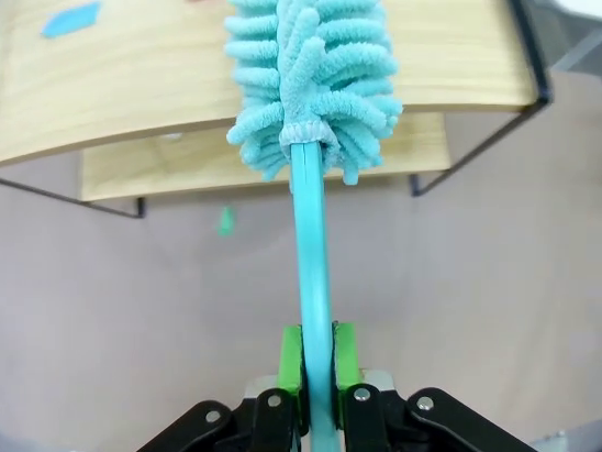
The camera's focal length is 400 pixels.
Give me the depth of the spot at pixel column 222, row 204. (Unit: inches) No need to be exact. Answer in JSON.
Answer:
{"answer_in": 22}
please estimate depth for the spot at pixel column 289, row 405
(Unit: inches) No need to be exact. Answer in JSON.
Answer:
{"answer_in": 4}
Say how far the spot at pixel column 293, row 52 is from the worktop seen at column 102, row 327. (Unit: inches) No need to be exact. Answer in JSON.
Answer:
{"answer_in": 22}
depth of the top board seen at column 146, row 85
(Unit: inches) No need to be exact. Answer in JSON.
Answer:
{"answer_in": 8}
